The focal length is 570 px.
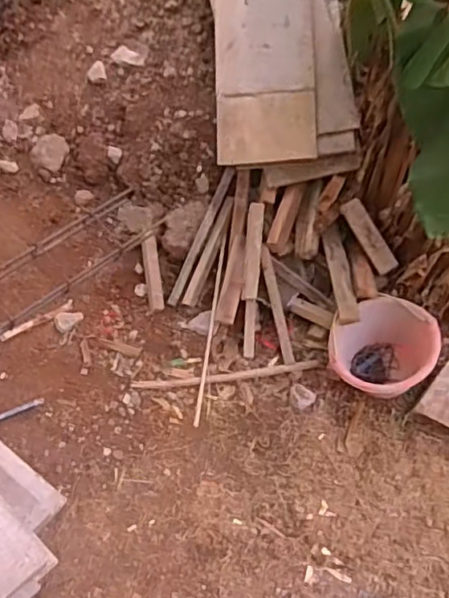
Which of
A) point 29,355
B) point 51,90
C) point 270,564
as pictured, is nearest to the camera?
point 270,564

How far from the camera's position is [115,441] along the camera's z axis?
1.654 meters

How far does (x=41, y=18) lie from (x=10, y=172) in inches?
29.75

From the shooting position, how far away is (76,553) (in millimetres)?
1415

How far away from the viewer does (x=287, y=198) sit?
1.953m

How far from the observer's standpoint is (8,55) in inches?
96.08

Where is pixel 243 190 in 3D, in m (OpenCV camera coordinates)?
(0.051, -0.344, 2.020)

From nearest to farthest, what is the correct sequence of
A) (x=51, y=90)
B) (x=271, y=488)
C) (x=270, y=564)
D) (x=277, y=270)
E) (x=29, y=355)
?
1. (x=270, y=564)
2. (x=271, y=488)
3. (x=29, y=355)
4. (x=277, y=270)
5. (x=51, y=90)

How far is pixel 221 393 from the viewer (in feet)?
5.874

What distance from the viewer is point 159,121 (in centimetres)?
213.0

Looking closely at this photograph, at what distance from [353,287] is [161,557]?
964 millimetres

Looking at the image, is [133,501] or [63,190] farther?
[63,190]

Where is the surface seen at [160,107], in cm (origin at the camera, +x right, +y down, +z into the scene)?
(-24.3, -65.6, 214.4)

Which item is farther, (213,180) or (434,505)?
(213,180)

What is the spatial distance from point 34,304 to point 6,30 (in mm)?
1341

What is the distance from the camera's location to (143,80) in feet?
7.216

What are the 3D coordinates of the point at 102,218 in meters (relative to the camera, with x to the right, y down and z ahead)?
(-0.441, -0.271, 2.046)

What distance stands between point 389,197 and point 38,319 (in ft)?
3.836

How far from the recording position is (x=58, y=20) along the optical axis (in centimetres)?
243.5

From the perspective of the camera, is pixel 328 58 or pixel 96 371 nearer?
pixel 96 371

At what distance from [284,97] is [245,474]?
119.4 cm

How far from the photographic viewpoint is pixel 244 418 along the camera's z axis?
5.708ft

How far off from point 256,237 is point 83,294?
0.612 meters
